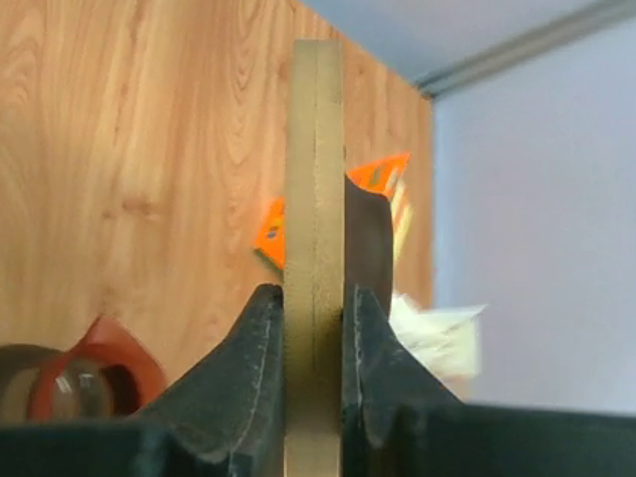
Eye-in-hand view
- depth at the surface at 495,137: 34 inches
- the surface at 52,85 z distance from camera: 20 inches
- the surface at 266,145 camera depth: 26 inches
- the surface at 62,406 z distance from camera: 13 inches
- depth at the surface at 208,199: 23 inches
- the surface at 131,272 depth: 20 inches
